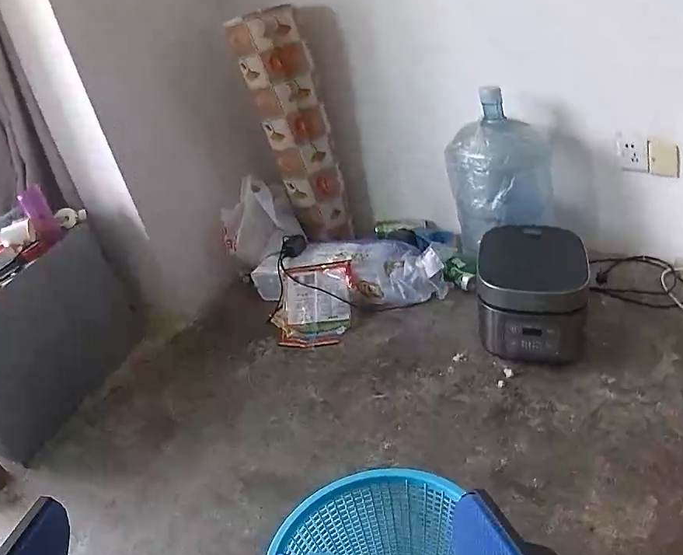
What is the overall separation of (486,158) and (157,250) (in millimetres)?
908

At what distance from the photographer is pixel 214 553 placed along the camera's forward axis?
69.0cm

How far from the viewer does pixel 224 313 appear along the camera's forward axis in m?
1.39

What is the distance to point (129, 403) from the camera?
1.11 meters

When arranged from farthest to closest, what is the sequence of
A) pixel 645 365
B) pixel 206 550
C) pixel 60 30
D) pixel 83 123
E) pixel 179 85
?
pixel 179 85
pixel 83 123
pixel 60 30
pixel 645 365
pixel 206 550

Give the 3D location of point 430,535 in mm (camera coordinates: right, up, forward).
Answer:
(124, -317, 537)

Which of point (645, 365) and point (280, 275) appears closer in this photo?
point (645, 365)

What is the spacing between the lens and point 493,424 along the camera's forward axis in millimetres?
822

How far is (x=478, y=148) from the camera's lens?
42.59 inches

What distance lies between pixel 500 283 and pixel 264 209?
0.79 meters

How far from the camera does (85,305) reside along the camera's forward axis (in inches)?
46.37

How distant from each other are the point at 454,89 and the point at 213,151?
29.14 inches

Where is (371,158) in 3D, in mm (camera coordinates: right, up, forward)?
(104, 381, 1511)

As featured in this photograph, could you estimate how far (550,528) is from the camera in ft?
2.01

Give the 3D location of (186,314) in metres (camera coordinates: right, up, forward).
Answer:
(-0.464, -0.104, 1.382)

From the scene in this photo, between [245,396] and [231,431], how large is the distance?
10.5cm

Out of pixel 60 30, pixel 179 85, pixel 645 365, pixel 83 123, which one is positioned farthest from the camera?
pixel 179 85

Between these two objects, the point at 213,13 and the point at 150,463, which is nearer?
the point at 150,463

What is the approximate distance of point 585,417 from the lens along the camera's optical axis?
2.577 ft

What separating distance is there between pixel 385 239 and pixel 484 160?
1.382 ft

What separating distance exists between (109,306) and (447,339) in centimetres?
92.5

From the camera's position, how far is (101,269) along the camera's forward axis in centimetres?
124.5

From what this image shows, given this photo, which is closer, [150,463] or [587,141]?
[150,463]
